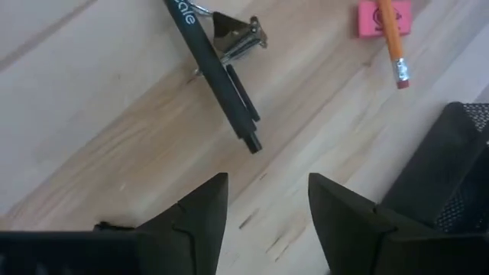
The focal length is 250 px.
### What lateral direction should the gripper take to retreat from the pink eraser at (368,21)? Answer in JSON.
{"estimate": "left"}

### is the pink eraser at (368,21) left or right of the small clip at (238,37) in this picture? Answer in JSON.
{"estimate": "right"}

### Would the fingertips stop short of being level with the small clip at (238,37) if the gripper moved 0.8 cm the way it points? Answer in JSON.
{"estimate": true}

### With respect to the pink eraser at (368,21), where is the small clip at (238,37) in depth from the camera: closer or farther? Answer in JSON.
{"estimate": "closer"}

